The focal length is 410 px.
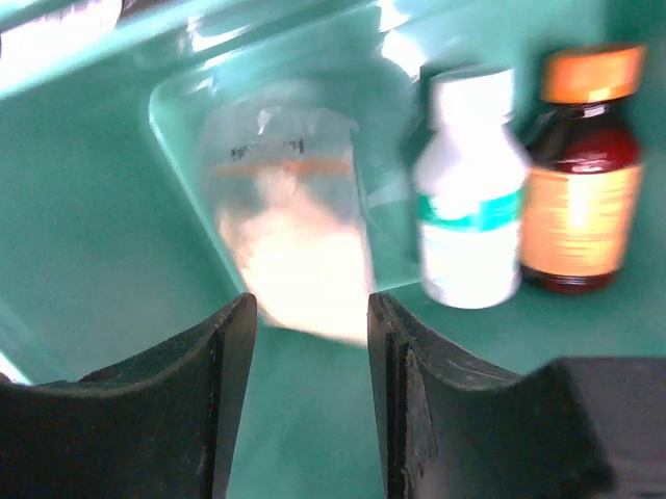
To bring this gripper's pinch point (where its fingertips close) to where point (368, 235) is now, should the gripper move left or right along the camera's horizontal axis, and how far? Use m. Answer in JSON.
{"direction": "right", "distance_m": 0.027}

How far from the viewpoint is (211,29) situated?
0.165 meters

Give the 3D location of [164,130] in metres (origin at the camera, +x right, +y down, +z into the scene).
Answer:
(-0.080, -0.059, 0.194)

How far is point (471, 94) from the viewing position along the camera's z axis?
0.150m

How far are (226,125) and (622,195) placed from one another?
167 mm

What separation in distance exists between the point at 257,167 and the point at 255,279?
5.4 cm

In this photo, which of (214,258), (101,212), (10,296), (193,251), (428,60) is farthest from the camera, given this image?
(214,258)

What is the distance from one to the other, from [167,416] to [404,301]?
0.174m

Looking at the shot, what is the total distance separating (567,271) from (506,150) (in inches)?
2.47

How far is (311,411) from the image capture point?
0.579 feet

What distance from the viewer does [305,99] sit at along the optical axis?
0.601 feet

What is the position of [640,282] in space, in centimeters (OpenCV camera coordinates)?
(12.9, 1.2, 17.0)

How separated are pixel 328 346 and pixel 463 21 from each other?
158 mm

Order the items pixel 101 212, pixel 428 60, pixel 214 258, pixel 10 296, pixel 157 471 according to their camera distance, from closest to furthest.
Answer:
pixel 157 471, pixel 10 296, pixel 101 212, pixel 428 60, pixel 214 258

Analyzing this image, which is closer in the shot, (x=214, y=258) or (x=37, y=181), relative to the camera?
(x=37, y=181)

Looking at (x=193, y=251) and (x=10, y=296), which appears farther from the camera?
(x=193, y=251)

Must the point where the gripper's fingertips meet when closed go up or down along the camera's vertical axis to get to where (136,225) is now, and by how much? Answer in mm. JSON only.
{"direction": "up", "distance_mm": 28}

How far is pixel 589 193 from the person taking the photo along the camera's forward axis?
15.9cm

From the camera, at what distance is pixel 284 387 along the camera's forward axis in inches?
7.47

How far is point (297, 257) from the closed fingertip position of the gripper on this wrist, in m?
0.041

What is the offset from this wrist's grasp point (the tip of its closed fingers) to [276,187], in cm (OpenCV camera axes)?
(-1.7, -4.5, 2.6)

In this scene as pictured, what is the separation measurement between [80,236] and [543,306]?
19.3 cm

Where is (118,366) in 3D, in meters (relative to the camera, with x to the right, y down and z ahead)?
(-0.042, 0.022, 0.079)

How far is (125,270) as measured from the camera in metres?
0.156

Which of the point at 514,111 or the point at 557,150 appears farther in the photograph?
the point at 514,111

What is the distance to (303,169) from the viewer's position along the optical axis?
6.80 inches

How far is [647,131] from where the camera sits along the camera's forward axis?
0.150 metres
